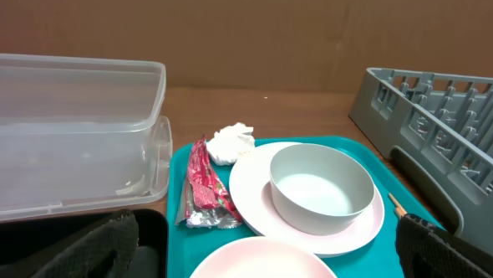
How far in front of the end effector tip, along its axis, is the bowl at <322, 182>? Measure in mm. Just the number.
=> 223
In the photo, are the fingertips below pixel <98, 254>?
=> no
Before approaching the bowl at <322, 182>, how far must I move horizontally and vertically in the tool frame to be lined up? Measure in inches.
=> 2.8 to the right and 6.0 down
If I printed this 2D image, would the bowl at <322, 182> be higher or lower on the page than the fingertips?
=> higher
